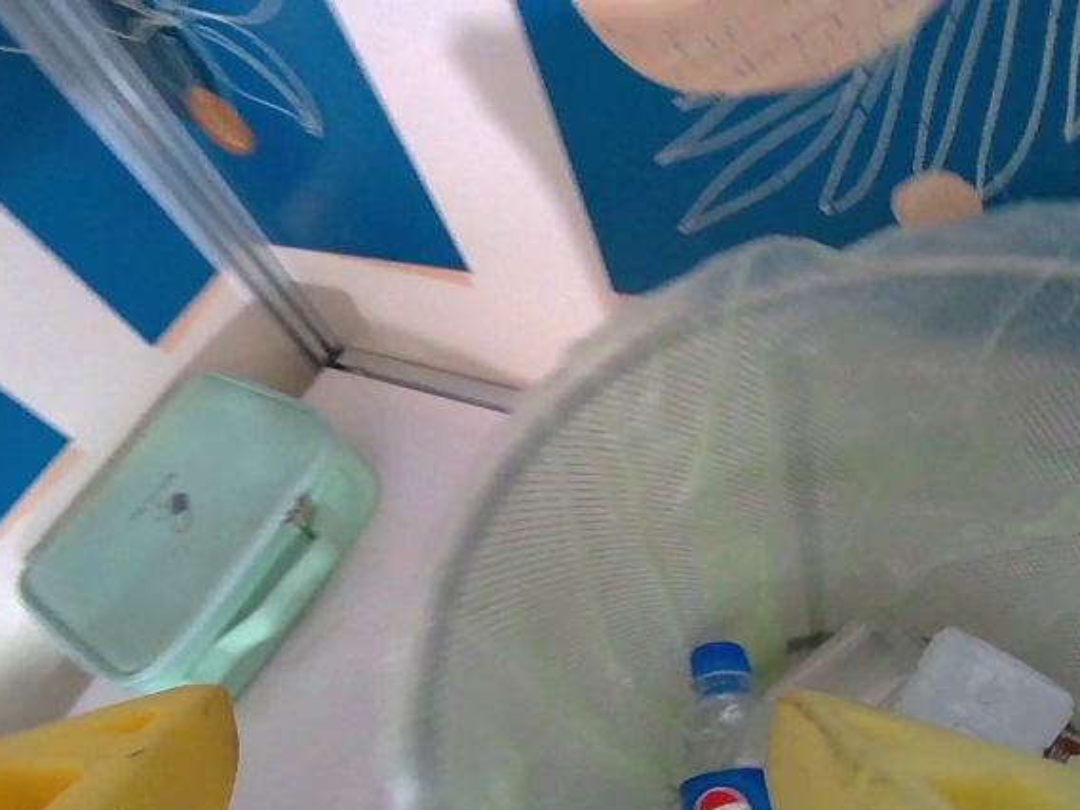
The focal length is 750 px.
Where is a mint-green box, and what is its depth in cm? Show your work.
Position in the image: (192, 523)
Edge pixels: (93, 672), (311, 408)
Size in the image = √((311 - 93)² + (672 - 408)²) = 342 px
Physical size ≈ 25.2 cm
Depth = focal length × physical size / size in the image = 750 × 25.2 / 342 = 55.3 cm
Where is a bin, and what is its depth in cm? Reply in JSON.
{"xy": [514, 573], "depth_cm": 24.8}
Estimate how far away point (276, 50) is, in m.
0.47
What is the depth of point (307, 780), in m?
0.53
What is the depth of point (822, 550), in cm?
36.0
